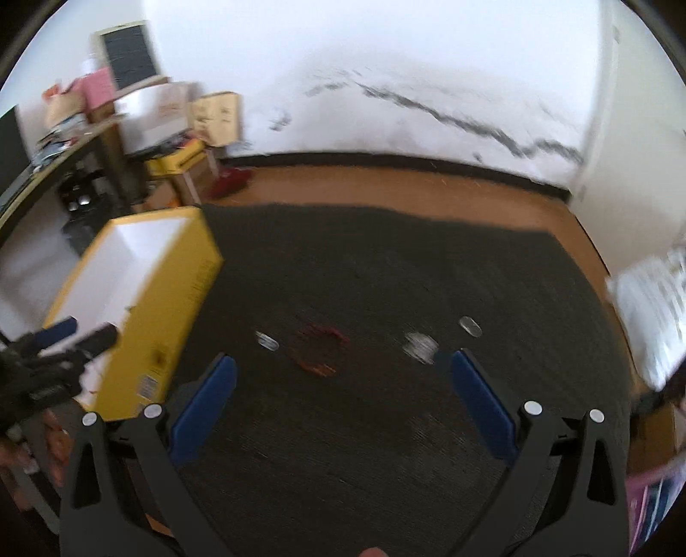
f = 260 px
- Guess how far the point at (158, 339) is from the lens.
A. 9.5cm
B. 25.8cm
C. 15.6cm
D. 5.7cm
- B. 25.8cm
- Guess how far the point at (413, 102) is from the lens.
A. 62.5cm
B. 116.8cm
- B. 116.8cm
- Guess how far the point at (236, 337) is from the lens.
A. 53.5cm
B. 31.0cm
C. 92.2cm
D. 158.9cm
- B. 31.0cm
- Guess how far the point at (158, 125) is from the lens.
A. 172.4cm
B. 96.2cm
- B. 96.2cm
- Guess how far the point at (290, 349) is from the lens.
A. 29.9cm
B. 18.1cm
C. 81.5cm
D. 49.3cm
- A. 29.9cm
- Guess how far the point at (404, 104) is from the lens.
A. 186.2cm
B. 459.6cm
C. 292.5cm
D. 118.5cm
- D. 118.5cm
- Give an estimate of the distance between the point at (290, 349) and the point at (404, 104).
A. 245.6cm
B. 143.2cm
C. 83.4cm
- B. 143.2cm
